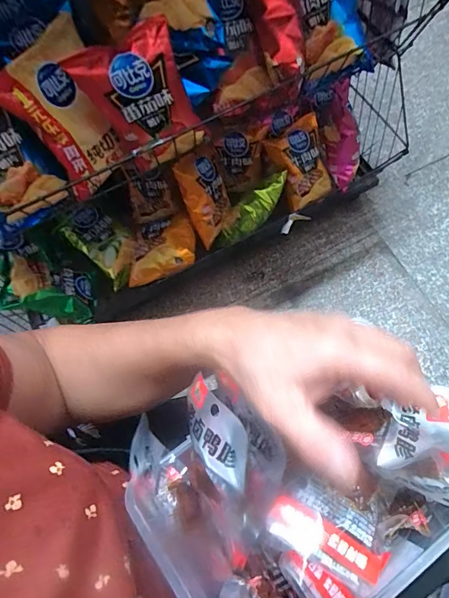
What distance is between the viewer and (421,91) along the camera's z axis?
3.908 feet

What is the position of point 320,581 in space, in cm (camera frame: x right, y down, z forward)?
(7.1, 20.5, 26.1)

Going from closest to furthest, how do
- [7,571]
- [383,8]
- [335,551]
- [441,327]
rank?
[7,571], [335,551], [383,8], [441,327]

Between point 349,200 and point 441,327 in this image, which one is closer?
point 441,327

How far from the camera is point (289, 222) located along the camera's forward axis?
84.6cm

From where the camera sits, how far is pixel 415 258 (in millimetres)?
955

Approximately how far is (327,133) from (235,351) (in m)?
0.83

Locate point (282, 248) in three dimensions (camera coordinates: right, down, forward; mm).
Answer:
(168, -126, 1052)

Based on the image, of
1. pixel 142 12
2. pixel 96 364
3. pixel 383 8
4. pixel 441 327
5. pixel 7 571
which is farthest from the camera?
pixel 441 327

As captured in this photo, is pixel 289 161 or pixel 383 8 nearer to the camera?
pixel 383 8

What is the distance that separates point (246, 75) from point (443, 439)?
2.196ft

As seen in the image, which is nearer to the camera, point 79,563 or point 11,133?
point 79,563

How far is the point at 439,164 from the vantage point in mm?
1061

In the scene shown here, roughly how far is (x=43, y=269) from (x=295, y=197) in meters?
0.57

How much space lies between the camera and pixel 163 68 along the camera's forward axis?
58.6 cm

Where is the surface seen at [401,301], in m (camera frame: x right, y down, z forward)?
(0.436, 0.009, 0.907)

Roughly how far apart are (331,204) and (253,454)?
944 mm

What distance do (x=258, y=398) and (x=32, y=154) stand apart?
0.60 m

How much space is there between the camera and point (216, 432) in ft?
0.77

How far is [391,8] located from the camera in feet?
2.37

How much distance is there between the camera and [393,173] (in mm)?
1070

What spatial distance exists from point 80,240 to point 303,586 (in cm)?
86.1

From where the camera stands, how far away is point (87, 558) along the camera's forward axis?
218mm
